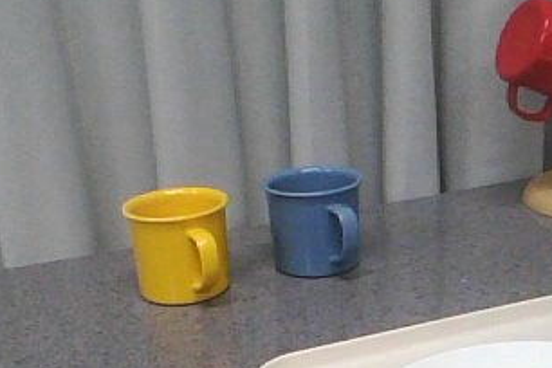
Input: Considering the gripper fingers open to 2 inches, is the yellow mug at pixel column 181, row 220 too wide to fit between them?
A: No
B: Yes
Output: B: Yes
Input: Keeping the blue mug at pixel column 312, row 199 where it is, which way must the yellow mug at pixel column 181, row 220 be moved to reach it, right or left?
A: left
B: right
Output: B: right
